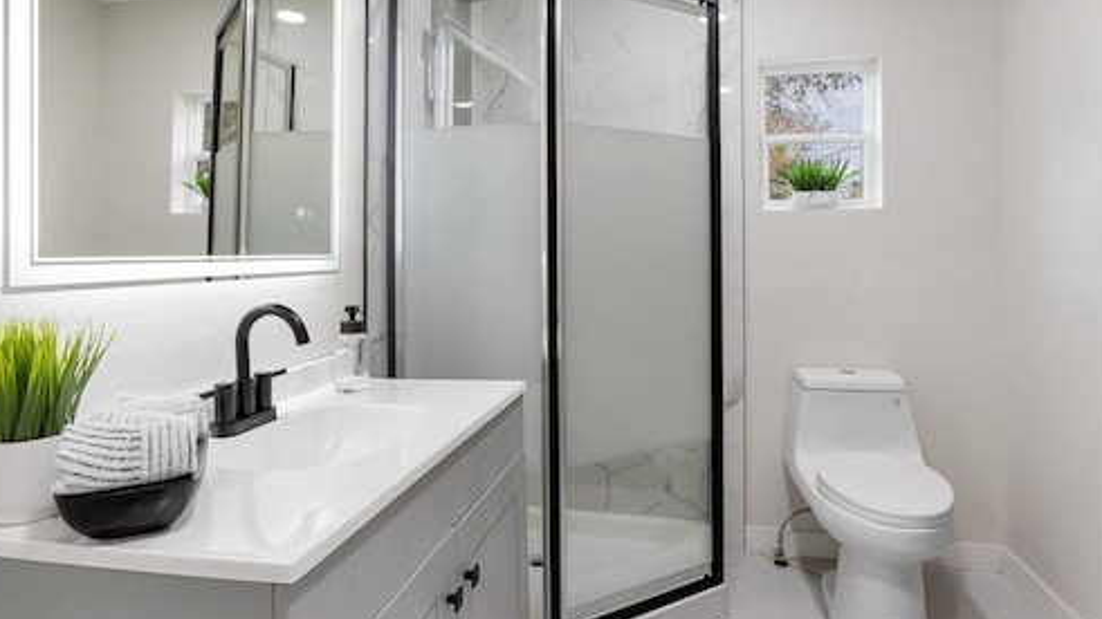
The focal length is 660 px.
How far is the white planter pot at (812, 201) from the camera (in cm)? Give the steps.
Opposite edges: (791, 199), (840, 199)
Actual span ~ 19.8 cm
Span in pixels = 840 - 791 = 49 px
Distance = focal length * actual span / span in pixels = 660 * 19.8 / 49 = 266.7 cm
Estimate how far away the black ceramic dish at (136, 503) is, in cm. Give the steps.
Opposite edges: (55, 505), (199, 483)
Actual span ~ 15.9 cm
Span in pixels = sqrt((199 - 55)**2 + (505 - 483)**2) = 146 px
Distance = focal length * actual span / span in pixels = 660 * 15.9 / 146 = 71.9 cm
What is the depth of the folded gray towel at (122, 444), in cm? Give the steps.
Opposite edges: (56, 452), (209, 431)
Actual span ~ 17.1 cm
Span in pixels = sqrt((209 - 56)**2 + (452 - 431)**2) = 154 px
Distance = focal length * actual span / span in pixels = 660 * 17.1 / 154 = 73.3 cm
